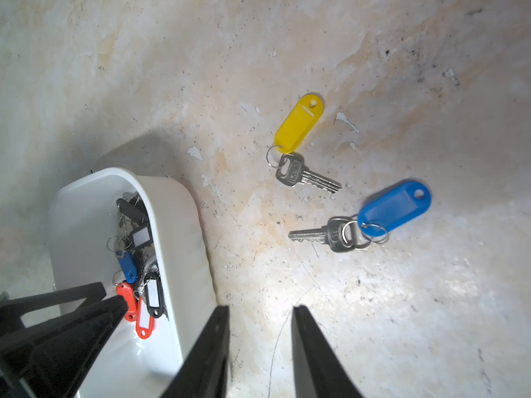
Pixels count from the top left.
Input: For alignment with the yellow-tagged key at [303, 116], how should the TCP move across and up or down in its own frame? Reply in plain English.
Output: For a straight-on approach to the yellow-tagged key at [303, 116], shift the end effector 0.040m right and 0.055m up.
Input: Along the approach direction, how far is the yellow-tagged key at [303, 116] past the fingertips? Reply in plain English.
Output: Counting only the direction the gripper points, the yellow-tagged key at [303, 116] is ahead of the jaw tips by 0.121m.
